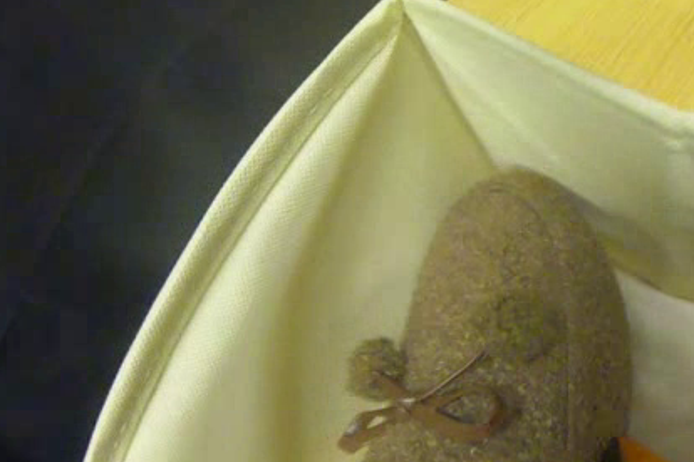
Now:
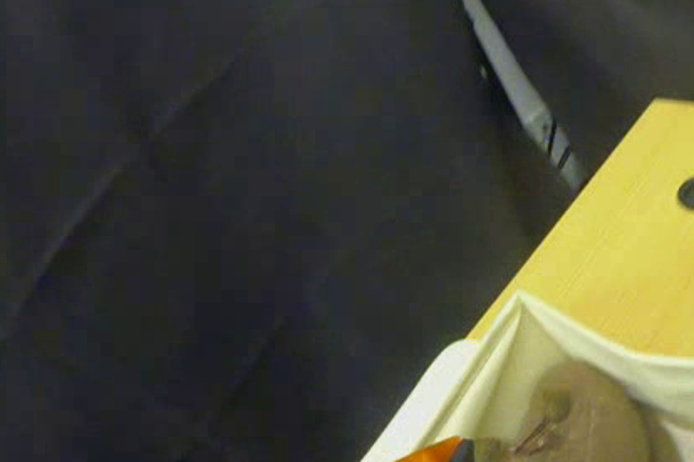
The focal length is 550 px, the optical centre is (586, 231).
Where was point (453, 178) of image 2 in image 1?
out of view
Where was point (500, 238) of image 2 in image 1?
hidden
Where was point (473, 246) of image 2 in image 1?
hidden
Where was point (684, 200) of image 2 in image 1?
out of view
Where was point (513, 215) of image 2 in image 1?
out of view
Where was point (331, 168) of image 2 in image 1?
out of view
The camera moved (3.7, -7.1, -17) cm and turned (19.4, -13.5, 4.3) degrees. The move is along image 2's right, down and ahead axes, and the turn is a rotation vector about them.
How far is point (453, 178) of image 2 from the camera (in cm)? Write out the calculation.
In image 1: out of view, so can't triangulate
Depth: about 92.8 cm
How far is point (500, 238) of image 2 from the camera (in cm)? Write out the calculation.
In image 1: hidden, so can't triangulate
Depth: about 104.6 cm
